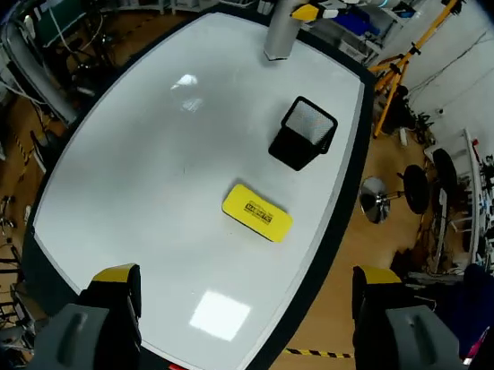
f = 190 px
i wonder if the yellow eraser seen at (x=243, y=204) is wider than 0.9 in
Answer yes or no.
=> yes
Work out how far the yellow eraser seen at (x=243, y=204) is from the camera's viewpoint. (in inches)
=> 11.4 in
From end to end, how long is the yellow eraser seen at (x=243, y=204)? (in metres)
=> 0.108 m
